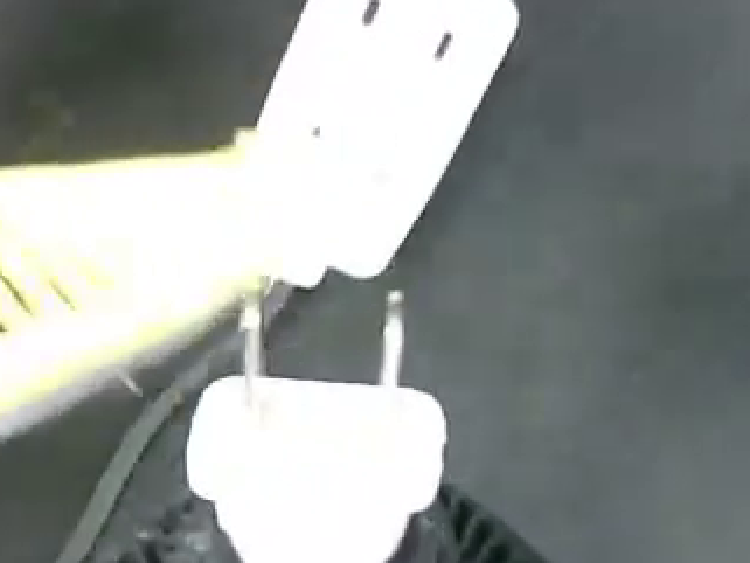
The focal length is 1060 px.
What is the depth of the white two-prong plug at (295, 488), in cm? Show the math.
True size: about 2.8 cm
Edges: (192, 488), (438, 488)
Size in pixels = 438 - 192 = 246 px
Depth = focal length * true size / size in pixels = 1060 * 2.8 / 246 = 12.1 cm
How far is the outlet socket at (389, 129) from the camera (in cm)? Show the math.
True size: about 3.0 cm
Edges: (276, 74), (450, 160)
Size in pixels = sqrt((450 - 276)^2 + (160 - 74)^2) = 194 px
Depth = focal length * true size / size in pixels = 1060 * 3.0 / 194 = 16.4 cm
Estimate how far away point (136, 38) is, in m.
0.180
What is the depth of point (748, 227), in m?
0.191
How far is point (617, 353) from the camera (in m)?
0.204
